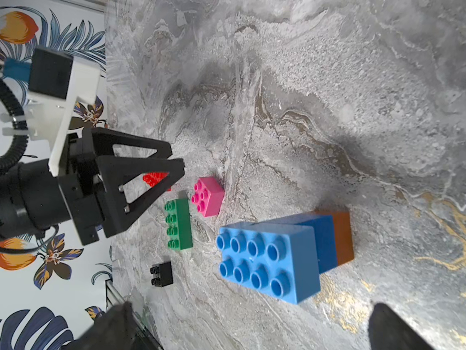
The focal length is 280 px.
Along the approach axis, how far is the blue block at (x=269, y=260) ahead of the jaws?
approx. 4.4 centimeters

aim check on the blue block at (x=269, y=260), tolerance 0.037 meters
yes

